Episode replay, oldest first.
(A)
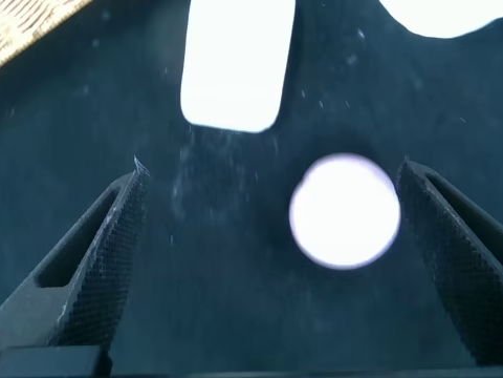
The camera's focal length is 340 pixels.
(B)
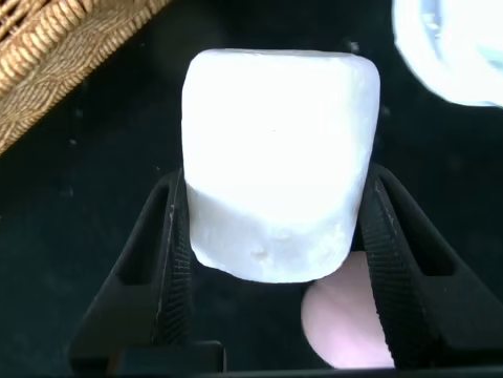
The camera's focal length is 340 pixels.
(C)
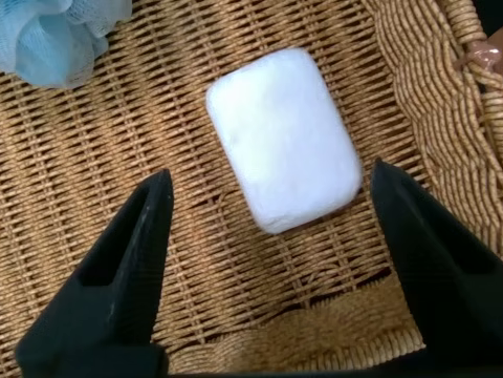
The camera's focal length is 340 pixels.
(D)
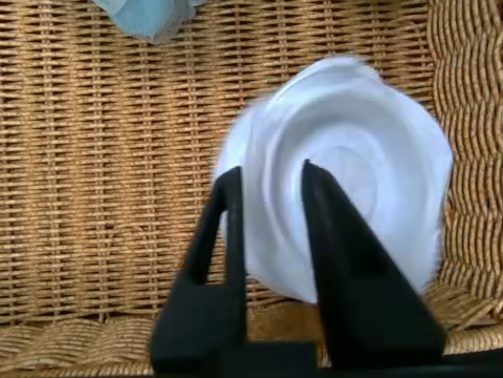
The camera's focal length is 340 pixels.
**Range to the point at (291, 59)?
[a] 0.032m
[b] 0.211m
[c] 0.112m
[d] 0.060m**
b

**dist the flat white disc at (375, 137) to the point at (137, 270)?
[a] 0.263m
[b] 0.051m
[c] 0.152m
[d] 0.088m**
c

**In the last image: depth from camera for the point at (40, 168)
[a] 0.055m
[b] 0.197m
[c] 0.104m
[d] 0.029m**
b

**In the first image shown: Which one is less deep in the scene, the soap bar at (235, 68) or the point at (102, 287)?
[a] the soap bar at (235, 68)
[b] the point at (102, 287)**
b

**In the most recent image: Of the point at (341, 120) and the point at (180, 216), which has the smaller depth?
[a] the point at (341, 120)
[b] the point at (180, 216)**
a

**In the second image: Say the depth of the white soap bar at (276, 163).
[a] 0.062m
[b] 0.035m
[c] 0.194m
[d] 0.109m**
d

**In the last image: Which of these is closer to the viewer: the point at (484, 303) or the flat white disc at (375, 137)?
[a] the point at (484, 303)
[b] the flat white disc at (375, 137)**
b

